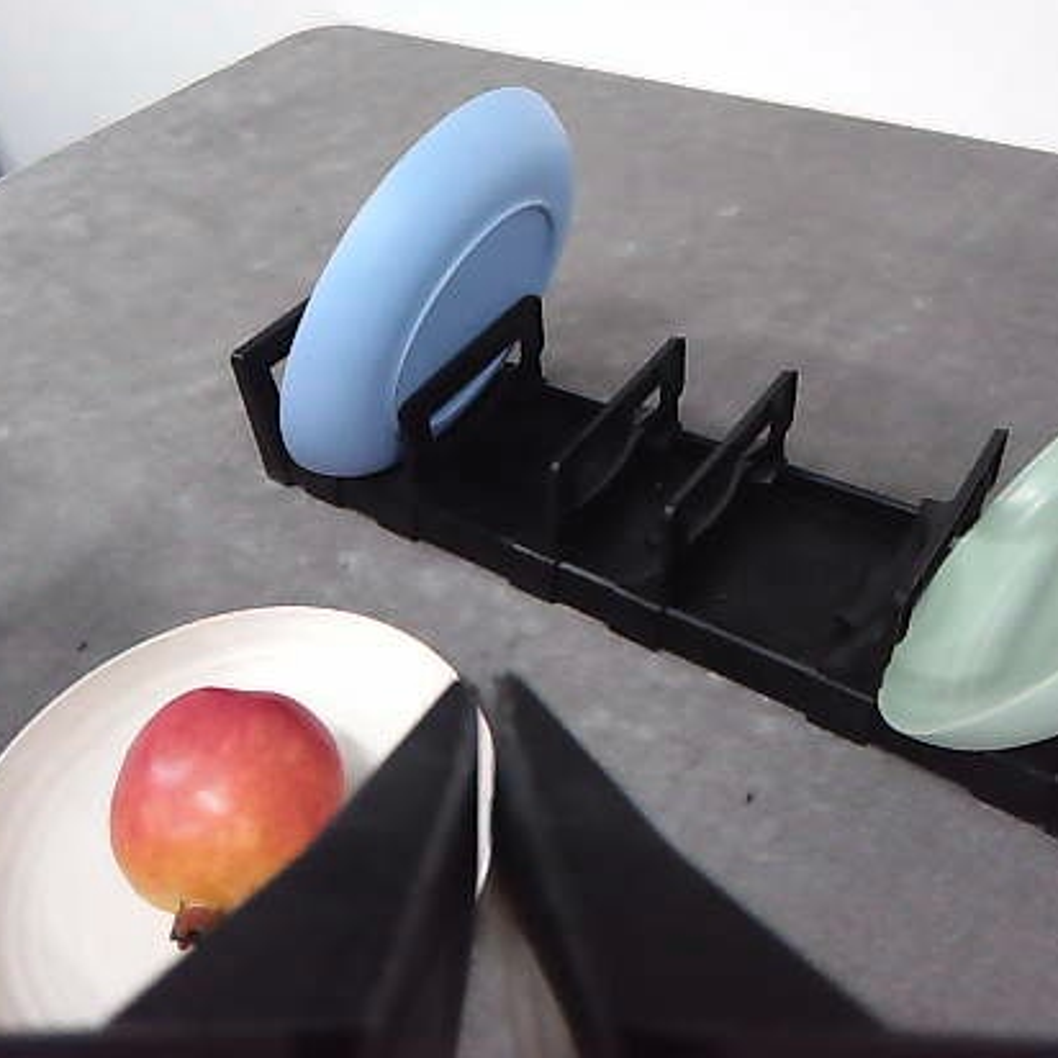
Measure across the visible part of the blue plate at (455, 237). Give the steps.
Actual size ≈ 18.2 cm
Edge pixels: (286, 438), (558, 124)
Apparent size = √((558 − 286)² + (438 − 124)²) = 415 px
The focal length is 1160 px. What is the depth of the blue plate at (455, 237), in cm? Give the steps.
Distance = focal length × actual size / apparent size = 1160 × 18.2 / 415 = 50.9 cm
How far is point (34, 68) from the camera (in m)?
1.553
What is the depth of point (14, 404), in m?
0.691
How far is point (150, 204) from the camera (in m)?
0.877
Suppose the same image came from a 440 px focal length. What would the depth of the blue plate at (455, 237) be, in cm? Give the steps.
Distance = focal length × actual size / apparent size = 440 × 18.2 / 415 = 19.3 cm
